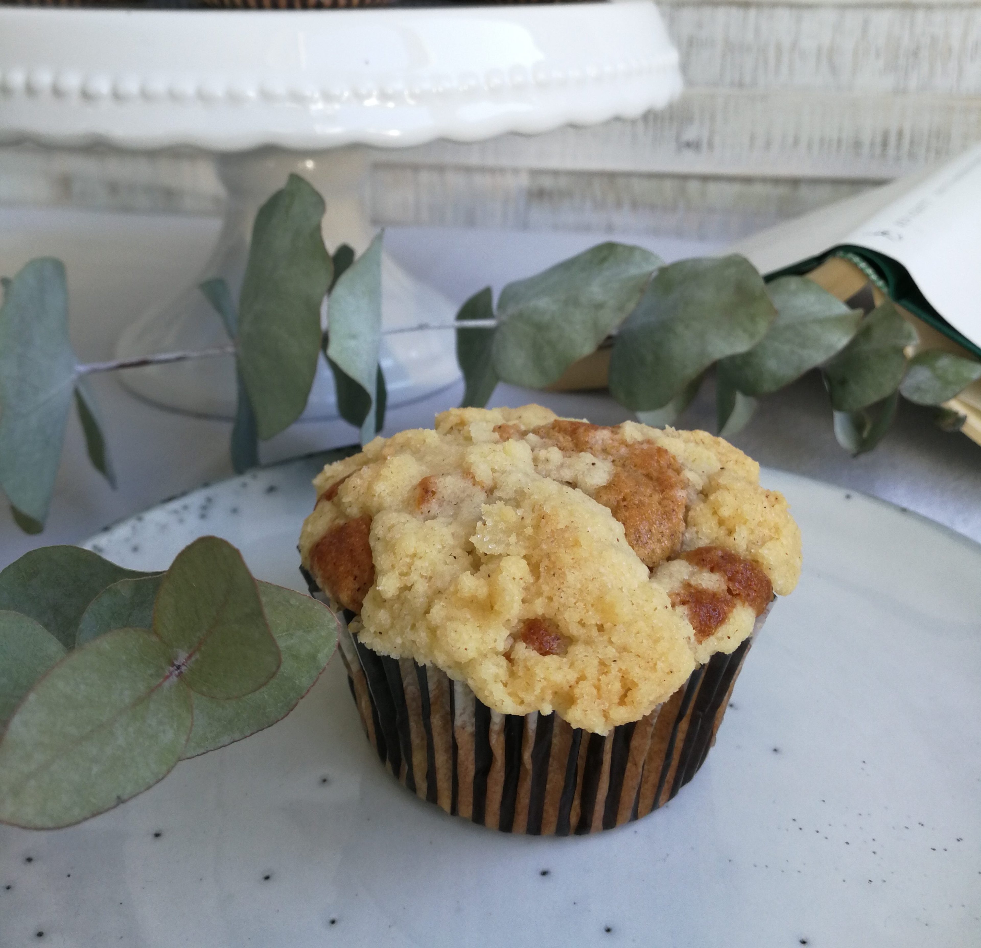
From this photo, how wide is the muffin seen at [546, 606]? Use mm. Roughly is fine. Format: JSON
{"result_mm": 73}
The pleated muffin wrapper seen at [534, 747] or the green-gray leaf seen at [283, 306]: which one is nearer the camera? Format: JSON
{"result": "pleated muffin wrapper"}
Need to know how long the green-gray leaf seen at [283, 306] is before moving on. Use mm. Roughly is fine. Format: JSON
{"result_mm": 47}
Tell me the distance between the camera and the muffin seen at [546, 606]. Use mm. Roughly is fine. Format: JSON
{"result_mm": 210}
